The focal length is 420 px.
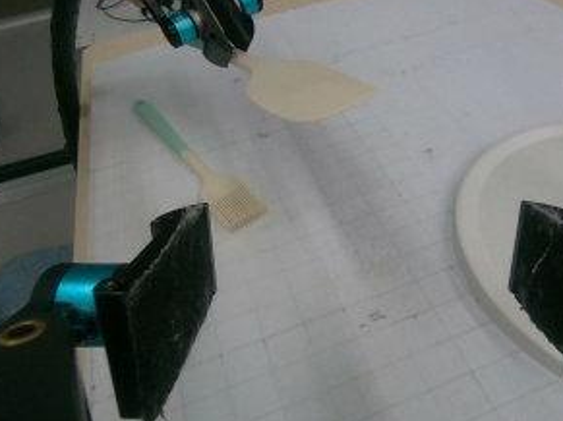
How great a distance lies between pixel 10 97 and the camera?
1.814m

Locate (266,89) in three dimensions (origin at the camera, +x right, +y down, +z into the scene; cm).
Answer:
(-0.7, -5.5, 19.2)

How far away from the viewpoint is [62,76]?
0.365m

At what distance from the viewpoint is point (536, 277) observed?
8.6cm

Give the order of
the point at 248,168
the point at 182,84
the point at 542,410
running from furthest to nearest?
1. the point at 182,84
2. the point at 248,168
3. the point at 542,410

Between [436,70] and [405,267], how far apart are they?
227 mm

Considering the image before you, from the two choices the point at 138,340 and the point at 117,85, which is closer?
the point at 138,340

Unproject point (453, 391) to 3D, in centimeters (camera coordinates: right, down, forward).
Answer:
(8.5, 9.0, 20.0)

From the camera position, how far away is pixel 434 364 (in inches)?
8.27

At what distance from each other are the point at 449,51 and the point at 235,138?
23.3 cm

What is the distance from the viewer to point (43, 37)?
2.178 meters

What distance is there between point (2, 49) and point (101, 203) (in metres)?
2.314

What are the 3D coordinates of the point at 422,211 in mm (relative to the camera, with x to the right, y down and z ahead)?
(95, 1, 277)

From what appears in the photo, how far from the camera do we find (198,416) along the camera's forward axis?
0.215 m

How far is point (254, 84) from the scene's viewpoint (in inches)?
7.89

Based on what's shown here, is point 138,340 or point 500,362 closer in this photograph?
point 138,340

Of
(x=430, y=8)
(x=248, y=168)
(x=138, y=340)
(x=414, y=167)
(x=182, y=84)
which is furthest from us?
(x=430, y=8)

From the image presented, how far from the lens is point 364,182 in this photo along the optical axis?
30.4 cm

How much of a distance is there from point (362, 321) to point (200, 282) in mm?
160

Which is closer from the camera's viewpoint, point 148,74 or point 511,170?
point 511,170

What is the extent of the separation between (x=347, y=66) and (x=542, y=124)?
18.7cm

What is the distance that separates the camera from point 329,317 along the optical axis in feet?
0.781

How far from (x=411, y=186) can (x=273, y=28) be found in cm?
29.8
